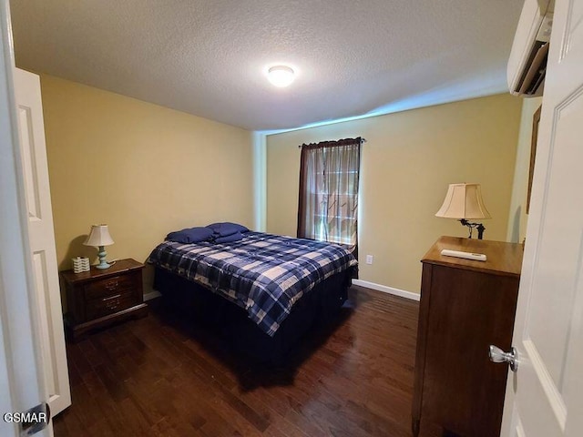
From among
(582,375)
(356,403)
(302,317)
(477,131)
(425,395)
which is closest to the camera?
(582,375)

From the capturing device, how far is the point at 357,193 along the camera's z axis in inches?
136

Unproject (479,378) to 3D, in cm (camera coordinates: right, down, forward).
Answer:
(90, 76, 118)

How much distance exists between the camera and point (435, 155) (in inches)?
114

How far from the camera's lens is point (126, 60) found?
1999mm

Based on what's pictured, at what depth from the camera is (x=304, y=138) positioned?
13.0 ft

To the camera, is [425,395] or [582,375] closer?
[582,375]

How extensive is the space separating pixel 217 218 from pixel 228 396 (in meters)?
2.61

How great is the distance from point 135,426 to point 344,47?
277cm

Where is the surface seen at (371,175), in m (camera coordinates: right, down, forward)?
(1.09, -0.59, 3.37)

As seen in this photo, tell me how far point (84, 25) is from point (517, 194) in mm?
3686

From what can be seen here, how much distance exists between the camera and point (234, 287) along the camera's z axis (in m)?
2.04

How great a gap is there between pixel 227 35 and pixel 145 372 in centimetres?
248

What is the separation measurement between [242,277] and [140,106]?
2400 millimetres

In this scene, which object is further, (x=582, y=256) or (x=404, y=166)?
(x=404, y=166)

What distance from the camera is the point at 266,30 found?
161 cm

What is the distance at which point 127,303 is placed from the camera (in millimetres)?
2514

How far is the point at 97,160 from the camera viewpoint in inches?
102

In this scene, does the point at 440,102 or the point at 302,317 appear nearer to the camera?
the point at 302,317

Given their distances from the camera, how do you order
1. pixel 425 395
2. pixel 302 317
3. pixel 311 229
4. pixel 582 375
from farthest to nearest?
pixel 311 229, pixel 302 317, pixel 425 395, pixel 582 375

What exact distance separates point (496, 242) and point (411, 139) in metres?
1.75

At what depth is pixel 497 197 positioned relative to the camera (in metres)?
2.61

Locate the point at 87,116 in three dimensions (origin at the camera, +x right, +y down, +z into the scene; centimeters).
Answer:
(-206, -104, 250)
